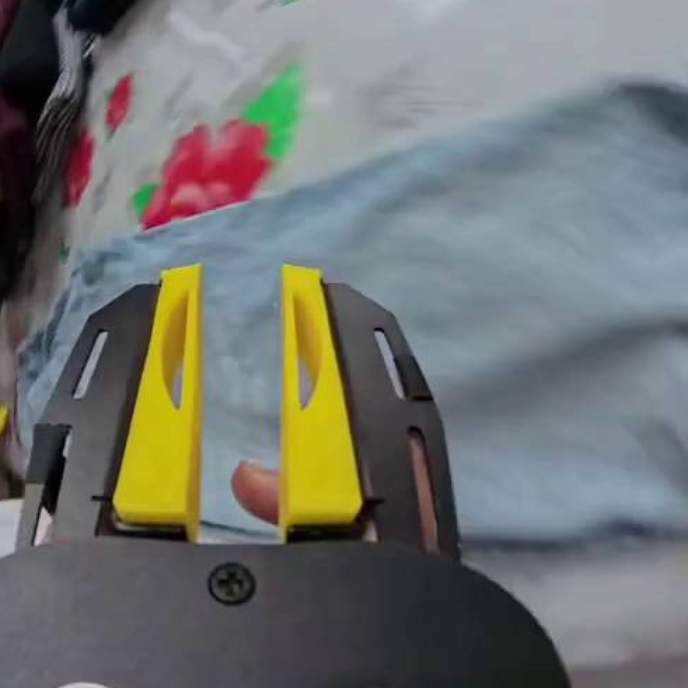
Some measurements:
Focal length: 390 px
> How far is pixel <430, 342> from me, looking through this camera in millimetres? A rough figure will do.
Approximately 182 mm
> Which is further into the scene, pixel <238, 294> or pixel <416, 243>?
Pixel <238, 294>
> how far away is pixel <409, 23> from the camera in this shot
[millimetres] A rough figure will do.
Approximately 160 mm
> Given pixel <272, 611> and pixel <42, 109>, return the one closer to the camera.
Pixel <272, 611>
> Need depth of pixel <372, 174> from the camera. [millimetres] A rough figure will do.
Approximately 186 mm
